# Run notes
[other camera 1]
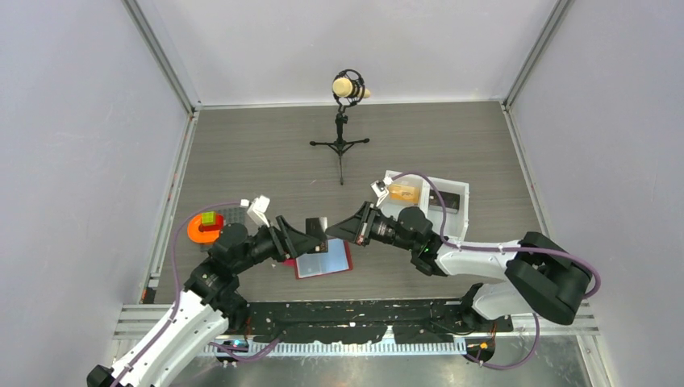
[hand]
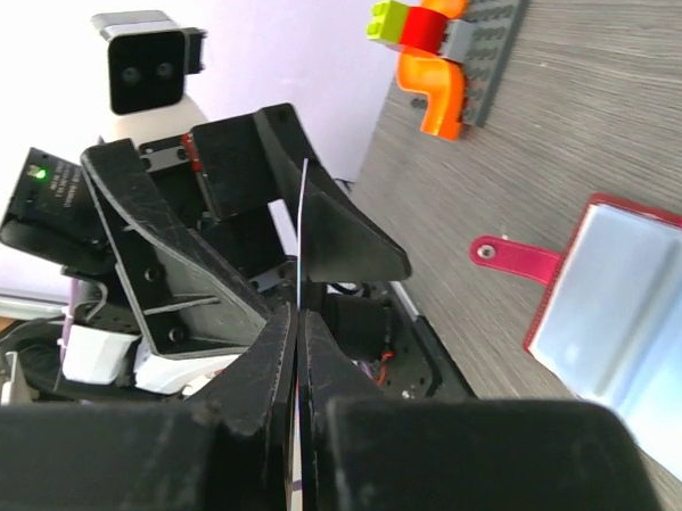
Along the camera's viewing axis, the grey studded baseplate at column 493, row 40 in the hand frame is 40 centimetres out.
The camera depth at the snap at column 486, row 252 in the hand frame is 32 centimetres.
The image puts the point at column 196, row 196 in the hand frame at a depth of 25 centimetres.
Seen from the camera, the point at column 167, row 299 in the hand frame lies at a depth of 22 centimetres.
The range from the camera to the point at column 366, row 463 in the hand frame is 3 centimetres.
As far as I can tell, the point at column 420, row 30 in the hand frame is 42 centimetres from the camera.
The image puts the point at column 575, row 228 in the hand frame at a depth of 30 centimetres.
